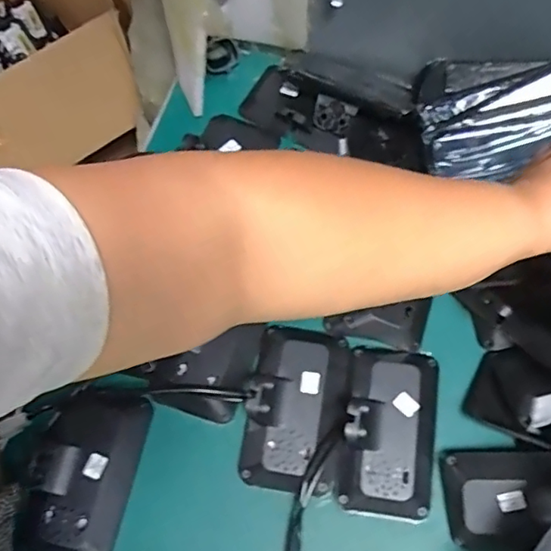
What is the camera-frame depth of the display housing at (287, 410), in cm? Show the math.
Edge pixels: (318, 332), (274, 490)
Physical size across the line of sight ≈ 16.2 cm
Apparent size = √((318 - 274)² + (490 - 332)²) = 164 px
Focal length ≈ 560 px
Depth = focal length × physical size / apparent size = 560 × 16.2 / 164 = 55.3 cm
